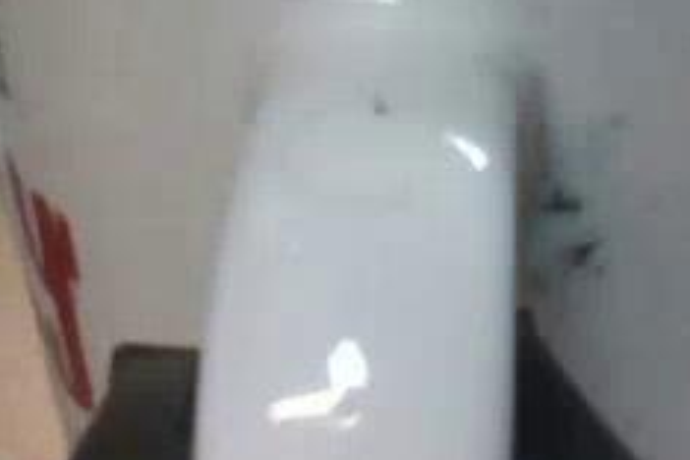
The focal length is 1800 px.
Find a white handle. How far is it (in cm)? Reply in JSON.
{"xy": [355, 328], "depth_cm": 9.3}
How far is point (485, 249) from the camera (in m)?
0.100
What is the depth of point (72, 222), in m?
0.146
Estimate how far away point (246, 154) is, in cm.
10.5
